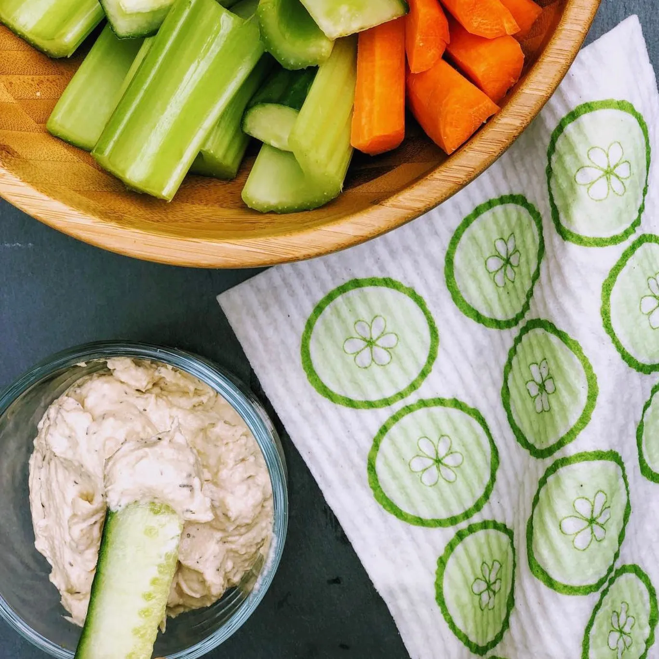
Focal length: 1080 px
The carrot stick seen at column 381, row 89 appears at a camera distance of 13.1 in.
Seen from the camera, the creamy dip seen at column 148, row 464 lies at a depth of 14.8 in.
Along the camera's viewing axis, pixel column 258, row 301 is 16.3 in out.
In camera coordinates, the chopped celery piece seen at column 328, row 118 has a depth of 13.3 in.
